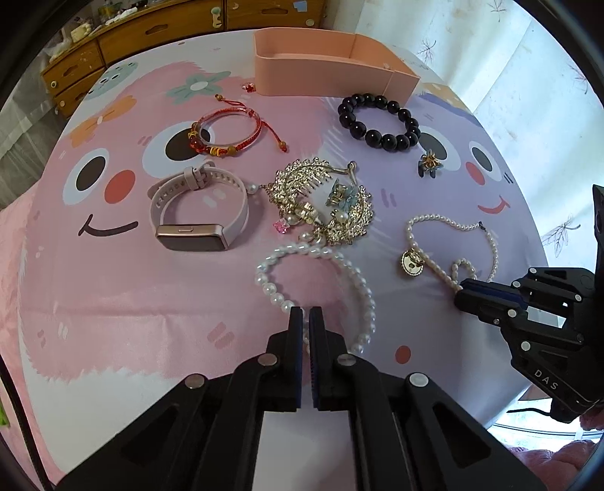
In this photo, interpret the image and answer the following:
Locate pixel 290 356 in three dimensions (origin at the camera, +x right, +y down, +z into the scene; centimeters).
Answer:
(-0.4, 3.8, 8.2)

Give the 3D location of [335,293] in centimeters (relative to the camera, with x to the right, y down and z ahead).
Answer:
(2.1, 2.3, 14.1)

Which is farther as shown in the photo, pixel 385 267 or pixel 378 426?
pixel 385 267

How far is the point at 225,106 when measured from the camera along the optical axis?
0.18 meters

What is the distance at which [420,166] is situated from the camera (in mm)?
186

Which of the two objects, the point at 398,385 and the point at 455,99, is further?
the point at 455,99

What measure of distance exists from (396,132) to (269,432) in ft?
0.90

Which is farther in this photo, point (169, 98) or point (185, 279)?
point (169, 98)

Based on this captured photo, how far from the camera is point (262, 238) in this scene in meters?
0.15

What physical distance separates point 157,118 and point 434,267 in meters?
0.29

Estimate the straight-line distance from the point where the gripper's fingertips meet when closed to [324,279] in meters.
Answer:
0.03

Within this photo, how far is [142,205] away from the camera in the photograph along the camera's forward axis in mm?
142

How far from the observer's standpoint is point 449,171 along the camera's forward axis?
19.5 cm

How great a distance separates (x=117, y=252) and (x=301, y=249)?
0.438 ft

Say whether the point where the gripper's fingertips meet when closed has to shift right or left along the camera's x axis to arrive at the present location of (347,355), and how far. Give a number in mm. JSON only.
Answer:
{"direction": "right", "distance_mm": 18}

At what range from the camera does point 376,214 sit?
6.42 inches

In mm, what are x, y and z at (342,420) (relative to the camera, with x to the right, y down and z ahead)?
(26, 102, 117)

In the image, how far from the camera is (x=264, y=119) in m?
0.18

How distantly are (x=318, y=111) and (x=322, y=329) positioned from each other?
0.647ft

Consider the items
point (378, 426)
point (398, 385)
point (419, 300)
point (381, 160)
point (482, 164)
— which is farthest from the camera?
point (482, 164)

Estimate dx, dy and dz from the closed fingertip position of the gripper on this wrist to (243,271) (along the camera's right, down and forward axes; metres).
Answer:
(-0.035, -0.025, 0.007)

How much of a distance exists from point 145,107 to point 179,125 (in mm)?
75

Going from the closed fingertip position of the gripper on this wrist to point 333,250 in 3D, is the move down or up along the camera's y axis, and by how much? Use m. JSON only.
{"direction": "up", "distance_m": 0.039}

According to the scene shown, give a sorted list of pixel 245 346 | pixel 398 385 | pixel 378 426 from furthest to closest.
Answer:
pixel 245 346
pixel 398 385
pixel 378 426

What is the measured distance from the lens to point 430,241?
0.534 ft

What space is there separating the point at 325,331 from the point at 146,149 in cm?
20.5

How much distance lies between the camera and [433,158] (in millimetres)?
178
